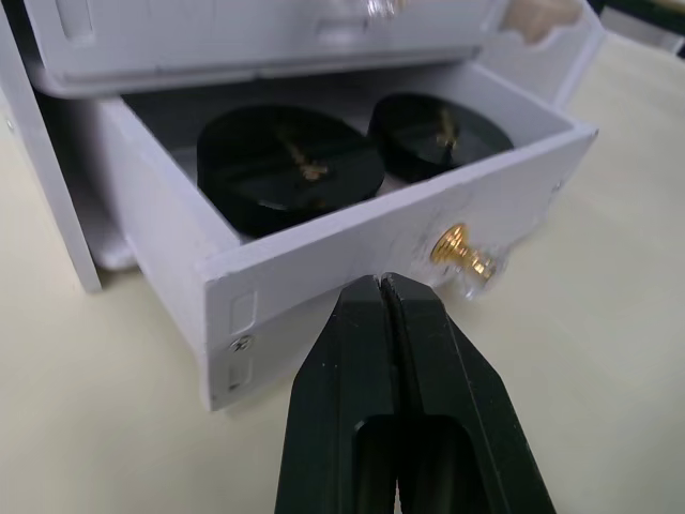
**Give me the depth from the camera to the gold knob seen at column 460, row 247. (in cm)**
11.6 centimetres.

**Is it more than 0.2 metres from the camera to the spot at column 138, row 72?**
No.

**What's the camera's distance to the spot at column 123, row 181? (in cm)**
10.3 centimetres.

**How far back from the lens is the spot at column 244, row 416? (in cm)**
10.6 centimetres.

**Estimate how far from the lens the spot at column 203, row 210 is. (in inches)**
3.1 inches.

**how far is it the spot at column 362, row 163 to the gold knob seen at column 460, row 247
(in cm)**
3.8 centimetres.

